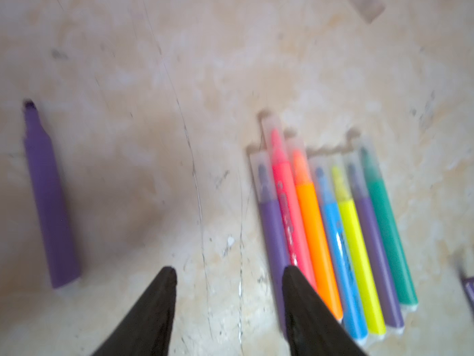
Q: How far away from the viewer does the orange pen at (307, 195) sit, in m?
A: 0.176 meters
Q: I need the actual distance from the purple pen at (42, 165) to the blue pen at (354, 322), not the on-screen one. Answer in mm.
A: 240 millimeters
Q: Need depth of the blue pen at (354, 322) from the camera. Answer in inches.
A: 6.5 inches
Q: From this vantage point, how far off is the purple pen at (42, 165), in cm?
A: 15.1 centimeters
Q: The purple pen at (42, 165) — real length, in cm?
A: 11.7 centimeters
